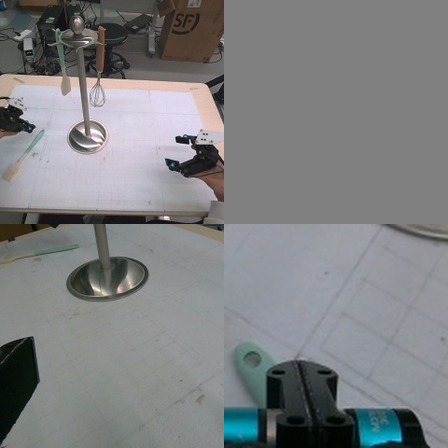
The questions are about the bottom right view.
<question>Quick one: depth of the brush seen at x=248, y=355 in m?</question>
<answer>0.16</answer>
<question>Tell me how much more distant point x=255, y=226 is than point x=231, y=371. Use m.</question>
<answer>0.03</answer>
<question>Range to point x=284, y=246 in m?</question>
<answer>0.18</answer>
<question>Camera distance of point x=296, y=237 in m?</question>
<answer>0.19</answer>
<question>What's the depth of point x=395, y=384 in this frame in m?</question>
<answer>0.17</answer>
<question>Which one is less deep in the scene, point x=427, y=251 or point x=344, y=405?</question>
<answer>point x=344, y=405</answer>
